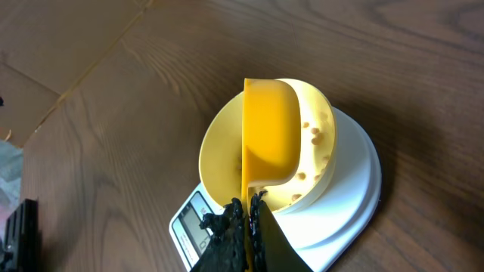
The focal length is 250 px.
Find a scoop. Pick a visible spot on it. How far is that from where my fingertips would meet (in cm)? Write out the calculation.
Where the fingertips would meet: pixel (239, 224), depth ≈ 9.5 cm
Scoop: pixel (271, 131), depth ≈ 10.5 cm
Ahead = object depth − fingertip depth = 10.5 − 9.5 = 1.0 cm
Right of the fingertips ≈ 1.4 cm
Down from the fingertips ≈ -3.6 cm
Distance = √(ahead² + right² + down²) = √(1.0² + 1.4² + (-3.6)²) = 4.0 cm
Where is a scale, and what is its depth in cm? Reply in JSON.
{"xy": [321, 227], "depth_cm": 18.3}
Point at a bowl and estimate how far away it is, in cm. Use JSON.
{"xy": [318, 123], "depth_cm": 18.9}
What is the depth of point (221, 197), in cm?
19.7
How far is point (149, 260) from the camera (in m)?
0.298
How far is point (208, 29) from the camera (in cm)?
50.7
